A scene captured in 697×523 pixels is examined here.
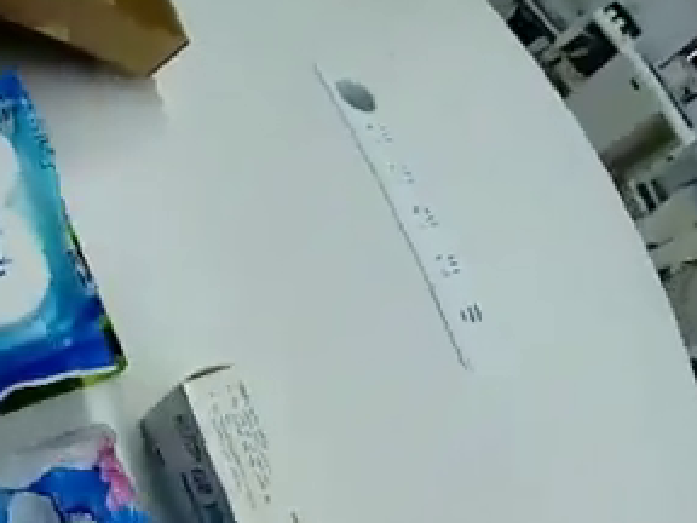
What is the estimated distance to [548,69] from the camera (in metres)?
3.07

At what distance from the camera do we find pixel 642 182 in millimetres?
2540

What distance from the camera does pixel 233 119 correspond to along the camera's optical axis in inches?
13.59

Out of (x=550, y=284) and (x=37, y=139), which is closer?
(x=37, y=139)

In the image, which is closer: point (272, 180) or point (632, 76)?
point (272, 180)

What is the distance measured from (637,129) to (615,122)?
136 millimetres

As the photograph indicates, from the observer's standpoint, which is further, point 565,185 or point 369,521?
point 565,185

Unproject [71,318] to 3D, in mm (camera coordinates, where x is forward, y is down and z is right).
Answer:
(185, 21, -112)

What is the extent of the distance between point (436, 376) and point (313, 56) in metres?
0.30

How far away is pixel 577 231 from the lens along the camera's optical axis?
59.6cm

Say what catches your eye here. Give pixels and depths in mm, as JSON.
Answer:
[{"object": "long white strip", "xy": [410, 216], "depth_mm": 401}, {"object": "small white carton", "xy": [248, 512], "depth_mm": 163}]

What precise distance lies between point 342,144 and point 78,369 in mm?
279

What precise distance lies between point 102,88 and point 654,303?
2.500 feet

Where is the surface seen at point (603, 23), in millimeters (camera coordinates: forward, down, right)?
(2712, -1559, 1680)

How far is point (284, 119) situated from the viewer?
37.4 centimetres

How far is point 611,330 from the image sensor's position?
1.785 ft

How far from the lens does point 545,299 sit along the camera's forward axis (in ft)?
1.55

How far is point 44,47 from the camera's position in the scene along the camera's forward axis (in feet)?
0.94
